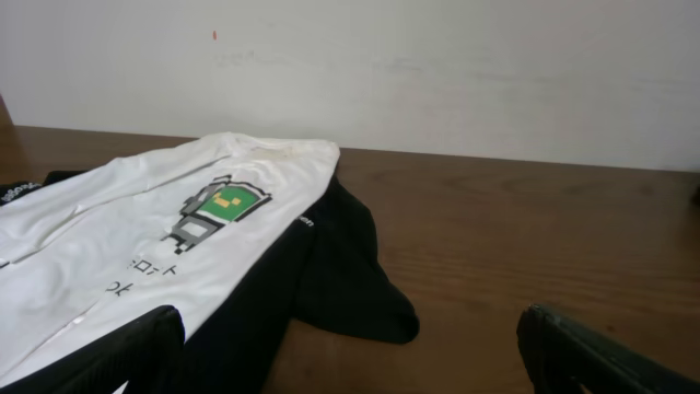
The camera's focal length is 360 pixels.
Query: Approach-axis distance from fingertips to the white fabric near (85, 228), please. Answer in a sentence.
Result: The gripper's remaining advance to be level with the white fabric near (85, 228) is 22.8 cm.
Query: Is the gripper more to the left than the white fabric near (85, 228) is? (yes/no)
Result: no
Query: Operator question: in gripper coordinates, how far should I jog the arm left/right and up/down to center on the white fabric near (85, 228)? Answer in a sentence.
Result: Aligning the claw with the white fabric near (85, 228) in the end effector's frame takes 26.5 cm left and 10.8 cm down.
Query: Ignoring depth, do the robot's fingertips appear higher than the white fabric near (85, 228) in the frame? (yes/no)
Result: No.
